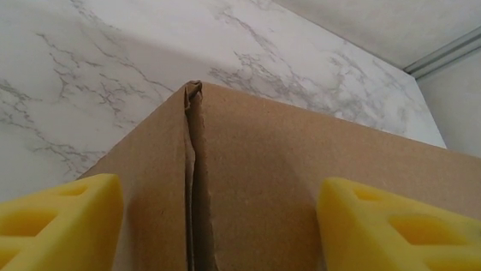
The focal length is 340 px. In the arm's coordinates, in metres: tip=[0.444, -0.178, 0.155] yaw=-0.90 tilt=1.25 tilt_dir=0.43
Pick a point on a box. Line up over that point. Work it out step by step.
Box: at (223, 168)
Going straight down, the gripper lands at: (221, 194)
Offset right in the picture ≈ -0.007 m
Offset up in the picture ≈ 0.003 m
Picture right, in the arm's axes = (cos(yaw), sin(yaw)) = (cos(-0.90), sin(-0.90)) = (0.622, -0.783)
Picture up, in the arm's axes = (-sin(yaw), cos(yaw)) = (0.783, 0.622)
Move = offset right × picture right + offset up × picture up = -0.007 × (0.622, -0.783) + 0.003 × (0.783, 0.622) = (-0.002, 0.007) m
Goal = tip + move = (0.444, -0.178) + (-0.002, 0.007) = (0.442, -0.171) m
Length of the move = √((-0.002)² + 0.007²) = 0.007 m
Lined up before moving (within 0.02 m)? 0.007 < 0.02, so yes
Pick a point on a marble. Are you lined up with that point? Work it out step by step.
Marble: at (80, 20)
Going straight down, the gripper lands at: (221, 194)
Offset right in the picture ≈ -0.043 m
Offset up in the picture ≈ 0.174 m
Picture right, in the arm's axes = (cos(yaw), sin(yaw)) = (cos(-0.90), sin(-0.90)) = (0.622, -0.783)
Picture up, in the arm's axes = (-sin(yaw), cos(yaw)) = (0.783, 0.622)
Move = offset right × picture right + offset up × picture up = -0.043 × (0.622, -0.783) + 0.174 × (0.783, 0.622) = (0.109, 0.142) m
Goal = tip + move = (0.444, -0.178) + (0.109, 0.142) = (0.553, -0.036) m
Length of the move = √(0.109² + 0.142²) = 0.179 m
Lined up (within 0.02 m)? 0.179 ≥ 0.02, so no
